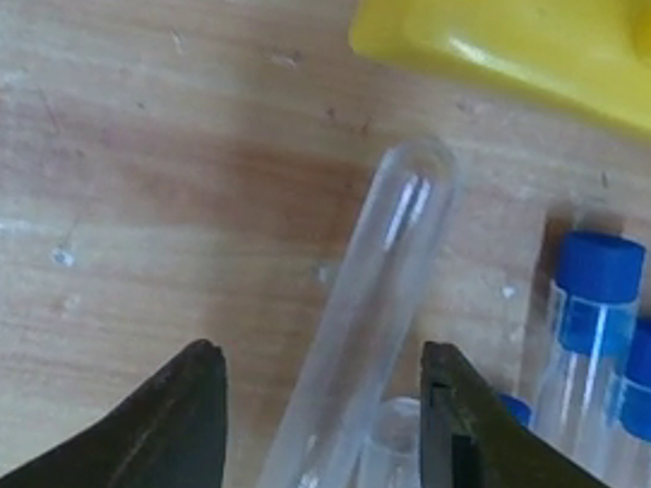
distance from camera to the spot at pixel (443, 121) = 6.1 inches
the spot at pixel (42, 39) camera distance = 5.9 inches
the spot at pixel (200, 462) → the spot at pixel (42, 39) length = 2.6 inches
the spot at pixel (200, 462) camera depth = 4.9 inches
